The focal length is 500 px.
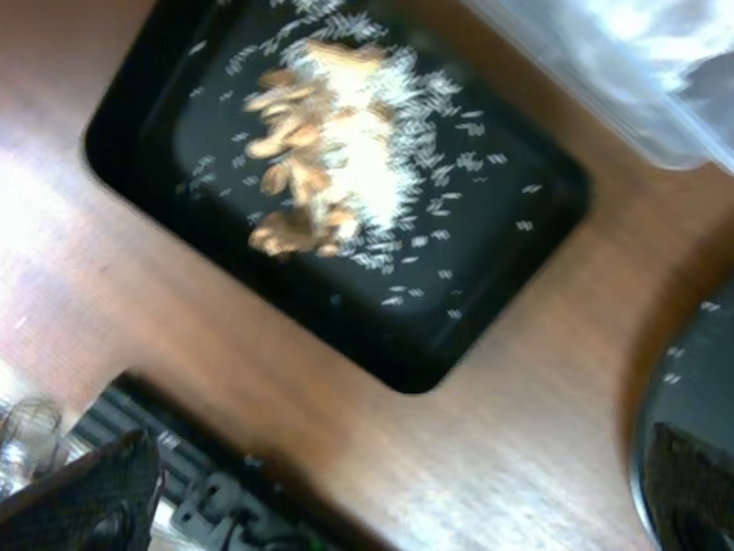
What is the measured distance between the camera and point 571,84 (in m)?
0.302

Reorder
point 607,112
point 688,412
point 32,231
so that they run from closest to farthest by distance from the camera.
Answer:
point 607,112
point 688,412
point 32,231

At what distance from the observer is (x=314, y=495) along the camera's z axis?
41.0 cm

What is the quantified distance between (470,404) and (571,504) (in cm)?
12.3

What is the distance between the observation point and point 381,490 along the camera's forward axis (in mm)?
402

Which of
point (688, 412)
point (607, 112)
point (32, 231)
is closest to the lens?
point (607, 112)

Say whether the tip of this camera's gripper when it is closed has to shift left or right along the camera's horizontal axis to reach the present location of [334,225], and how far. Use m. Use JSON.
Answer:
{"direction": "left", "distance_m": 0.028}

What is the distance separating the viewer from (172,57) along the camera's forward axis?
1.049 ft

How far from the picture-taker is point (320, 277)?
0.357m

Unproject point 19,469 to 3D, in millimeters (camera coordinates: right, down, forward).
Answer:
(-969, 542, 1457)

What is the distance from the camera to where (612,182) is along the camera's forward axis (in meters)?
0.317

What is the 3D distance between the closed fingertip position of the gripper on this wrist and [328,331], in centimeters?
25.4

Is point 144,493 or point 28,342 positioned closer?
point 144,493

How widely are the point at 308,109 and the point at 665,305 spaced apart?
0.279 metres

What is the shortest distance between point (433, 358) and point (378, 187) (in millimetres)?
128

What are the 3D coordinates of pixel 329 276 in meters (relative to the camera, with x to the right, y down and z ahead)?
(-0.026, 0.001, 0.356)

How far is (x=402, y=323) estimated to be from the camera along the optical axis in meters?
0.360

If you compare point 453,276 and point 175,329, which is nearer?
point 453,276

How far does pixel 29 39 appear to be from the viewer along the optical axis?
33.7 cm

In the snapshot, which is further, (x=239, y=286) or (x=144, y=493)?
(x=239, y=286)

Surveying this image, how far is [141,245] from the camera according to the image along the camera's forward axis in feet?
1.204

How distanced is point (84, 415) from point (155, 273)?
0.411 ft

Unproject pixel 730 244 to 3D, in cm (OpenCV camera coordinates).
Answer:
(24.8, -2.2, 31.9)

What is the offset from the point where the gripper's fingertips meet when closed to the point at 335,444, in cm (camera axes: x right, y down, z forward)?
(-3.1, 10.0, 30.0)

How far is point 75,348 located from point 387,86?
0.305 meters

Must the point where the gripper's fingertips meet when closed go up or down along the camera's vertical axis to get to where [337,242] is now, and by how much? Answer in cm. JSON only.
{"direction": "up", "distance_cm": 5.6}

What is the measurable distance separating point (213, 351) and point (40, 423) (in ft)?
4.296
